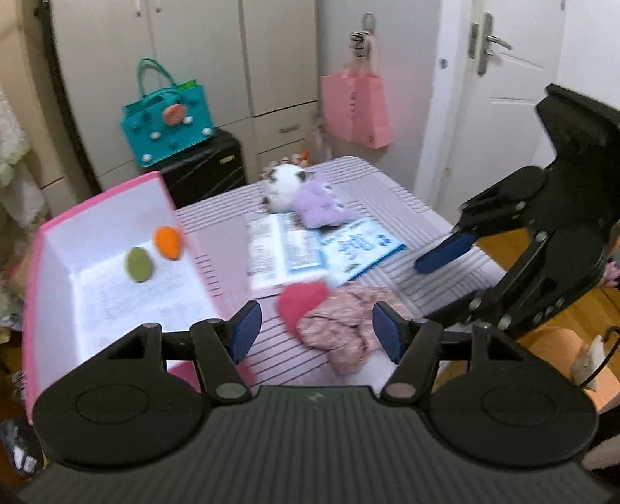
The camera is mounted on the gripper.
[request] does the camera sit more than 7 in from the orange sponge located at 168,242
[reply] yep
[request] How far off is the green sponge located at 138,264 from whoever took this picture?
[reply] 34.0 cm
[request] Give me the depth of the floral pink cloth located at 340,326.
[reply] 26.8 cm
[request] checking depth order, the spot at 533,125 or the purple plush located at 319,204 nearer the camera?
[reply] the purple plush located at 319,204
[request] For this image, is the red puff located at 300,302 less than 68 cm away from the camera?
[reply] yep
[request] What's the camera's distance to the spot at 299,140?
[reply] 139.6 cm
